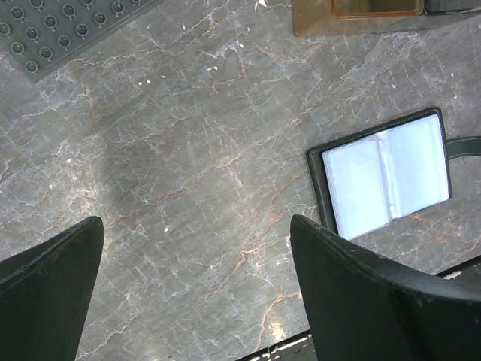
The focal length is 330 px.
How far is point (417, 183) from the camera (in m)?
0.340
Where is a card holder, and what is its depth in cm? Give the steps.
Pixel: (379, 171)
Endpoints: (392, 121), (422, 208)
Span in pixels = √((422 - 392)² + (208 - 121)²) = 92 px
Real span ≈ 10.0 cm
Depth = focal length × real span / span in pixels = 330 × 10.0 / 92 = 35.9 cm
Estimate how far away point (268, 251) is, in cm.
32.6
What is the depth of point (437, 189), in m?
0.345
